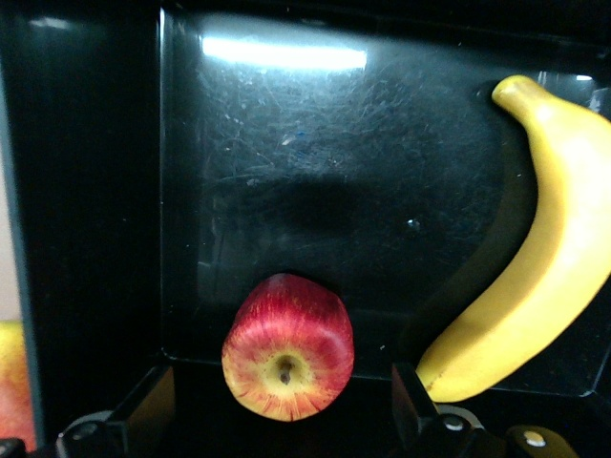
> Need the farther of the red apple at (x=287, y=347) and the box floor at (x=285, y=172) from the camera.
The box floor.
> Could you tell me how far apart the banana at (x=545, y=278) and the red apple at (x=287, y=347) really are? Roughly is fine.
About 14 cm.
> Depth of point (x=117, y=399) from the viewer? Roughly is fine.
About 20 cm.
